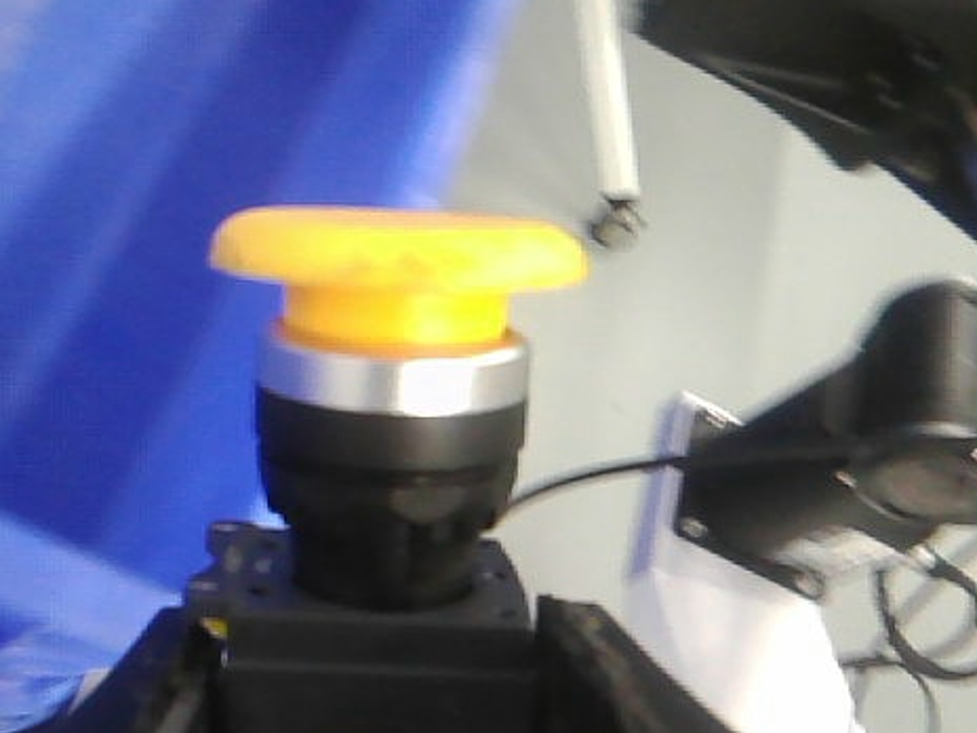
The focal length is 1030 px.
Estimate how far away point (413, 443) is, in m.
0.10
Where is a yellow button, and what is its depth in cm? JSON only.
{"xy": [377, 279], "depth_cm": 9.5}
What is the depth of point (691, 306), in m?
1.64
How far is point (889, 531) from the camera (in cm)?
45.2
